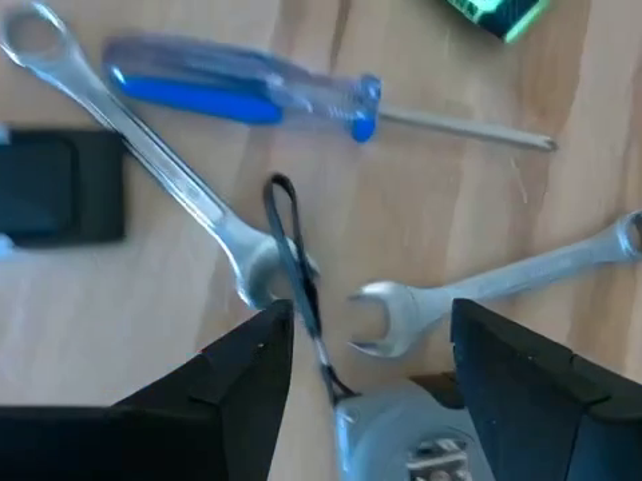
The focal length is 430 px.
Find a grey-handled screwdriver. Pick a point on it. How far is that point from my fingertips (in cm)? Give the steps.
Where the fingertips would meet: pixel (378, 319), depth ≈ 11.0 cm
Grey-handled screwdriver: pixel (216, 79), depth ≈ 14.4 cm
Forward = object depth - fingertip depth = 14.4 - 11.0 = 3.4 cm
Right of the fingertips ≈ -5.1 cm
Down from the fingertips ≈ -7.4 cm
Total distance = √(forward² + right² + down²) = √(3.4² + (-5.1)² + (-7.4)²) = 9.6 cm
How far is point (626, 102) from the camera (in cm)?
19.4
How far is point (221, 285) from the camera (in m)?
0.156
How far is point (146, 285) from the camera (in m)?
0.152
